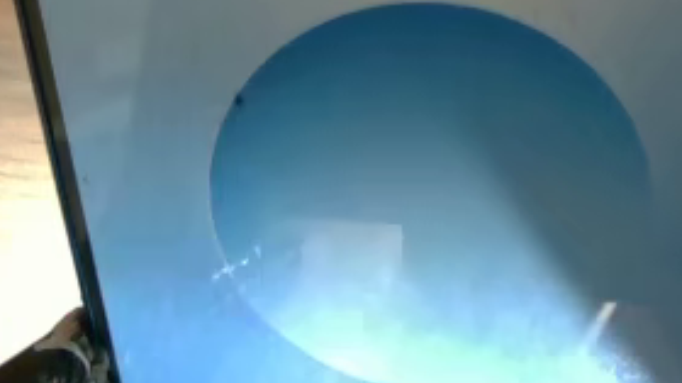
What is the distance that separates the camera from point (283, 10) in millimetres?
71

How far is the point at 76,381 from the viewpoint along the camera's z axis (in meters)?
0.096

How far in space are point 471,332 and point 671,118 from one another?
0.031m

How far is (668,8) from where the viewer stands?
66mm

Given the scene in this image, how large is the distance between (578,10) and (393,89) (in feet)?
0.060

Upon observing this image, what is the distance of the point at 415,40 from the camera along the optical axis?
7.1cm

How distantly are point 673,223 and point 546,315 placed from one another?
0.017m

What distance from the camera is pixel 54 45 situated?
77mm

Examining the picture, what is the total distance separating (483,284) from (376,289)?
0.011 meters

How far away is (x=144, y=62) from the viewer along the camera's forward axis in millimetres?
76

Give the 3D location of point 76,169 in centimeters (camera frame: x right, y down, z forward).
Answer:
(-2.6, -0.2, 8.4)

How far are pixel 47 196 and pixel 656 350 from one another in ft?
0.348

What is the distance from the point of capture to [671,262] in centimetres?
7.8

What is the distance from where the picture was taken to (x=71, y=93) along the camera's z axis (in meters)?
0.079

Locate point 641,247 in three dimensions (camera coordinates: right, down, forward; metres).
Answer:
(0.030, 0.006, 0.078)

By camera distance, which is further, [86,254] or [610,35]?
[86,254]

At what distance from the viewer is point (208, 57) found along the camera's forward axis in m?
0.075

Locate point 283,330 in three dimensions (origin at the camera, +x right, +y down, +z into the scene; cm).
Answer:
(-0.6, 1.5, 9.0)

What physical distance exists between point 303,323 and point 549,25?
42mm
